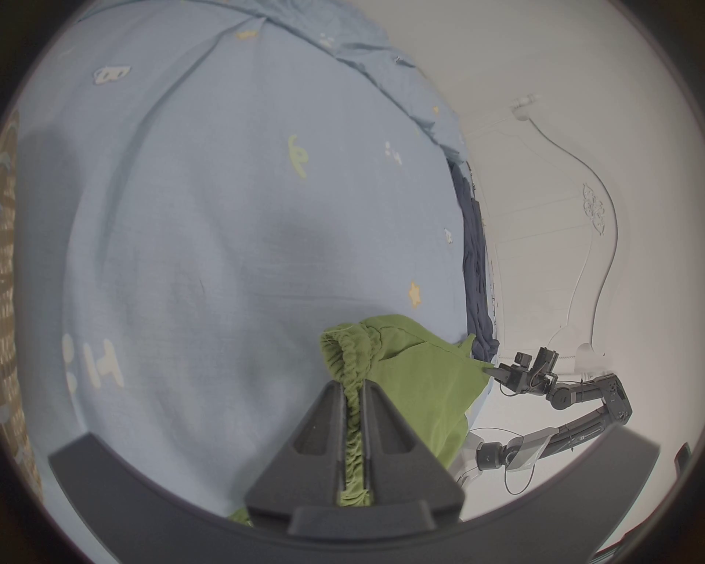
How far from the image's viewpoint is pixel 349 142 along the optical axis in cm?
21.2

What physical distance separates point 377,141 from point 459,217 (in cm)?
36.0

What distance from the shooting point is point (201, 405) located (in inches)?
3.51

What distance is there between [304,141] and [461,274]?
17.32 inches

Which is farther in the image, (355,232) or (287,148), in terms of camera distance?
(355,232)

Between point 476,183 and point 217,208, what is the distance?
44.67 inches

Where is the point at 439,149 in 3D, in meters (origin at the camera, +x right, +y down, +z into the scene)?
(0.285, -0.435, 0.512)

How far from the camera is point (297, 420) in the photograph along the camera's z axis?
13.1 cm

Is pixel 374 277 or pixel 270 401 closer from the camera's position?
pixel 270 401

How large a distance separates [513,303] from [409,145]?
2.617ft

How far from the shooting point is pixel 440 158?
49.3 cm

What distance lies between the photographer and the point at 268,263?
0.134 meters

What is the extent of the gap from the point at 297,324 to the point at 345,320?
4.9cm

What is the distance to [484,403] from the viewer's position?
570mm

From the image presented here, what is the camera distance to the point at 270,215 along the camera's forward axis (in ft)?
0.454

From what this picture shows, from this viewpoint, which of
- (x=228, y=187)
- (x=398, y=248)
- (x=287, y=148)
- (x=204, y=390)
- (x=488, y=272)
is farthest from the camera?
(x=488, y=272)

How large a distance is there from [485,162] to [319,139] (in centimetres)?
106.1

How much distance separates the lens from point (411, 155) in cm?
34.1

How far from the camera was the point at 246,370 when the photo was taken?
0.374ft

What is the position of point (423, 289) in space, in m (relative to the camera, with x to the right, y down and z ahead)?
(0.113, 0.012, 0.288)

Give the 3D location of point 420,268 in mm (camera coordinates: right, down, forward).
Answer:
(108, -21, 290)

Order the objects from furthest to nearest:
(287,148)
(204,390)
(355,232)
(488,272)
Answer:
(488,272) > (355,232) > (287,148) > (204,390)
